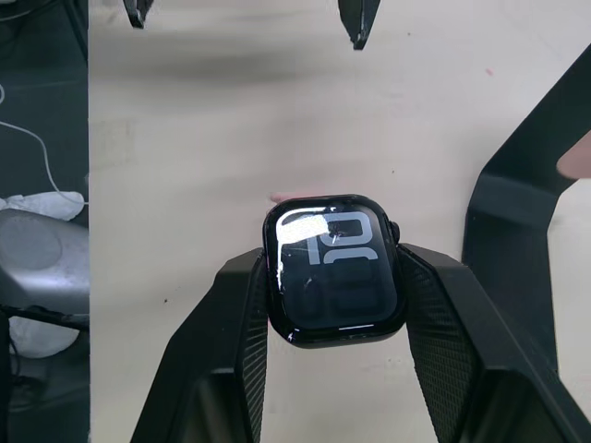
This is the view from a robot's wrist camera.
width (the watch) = 0.03 m
